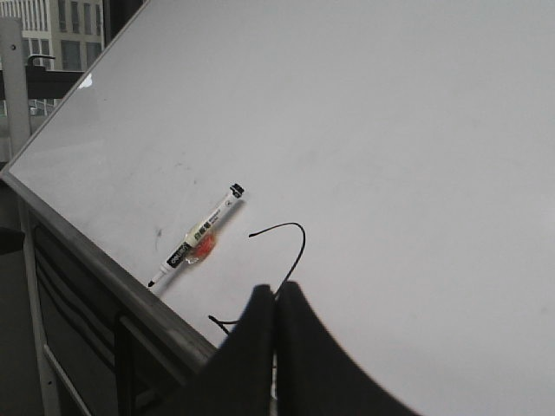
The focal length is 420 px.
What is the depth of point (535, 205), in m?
0.297
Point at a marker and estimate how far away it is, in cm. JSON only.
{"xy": [195, 234], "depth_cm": 43.1}
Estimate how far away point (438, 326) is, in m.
0.289
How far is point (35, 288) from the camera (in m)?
1.024
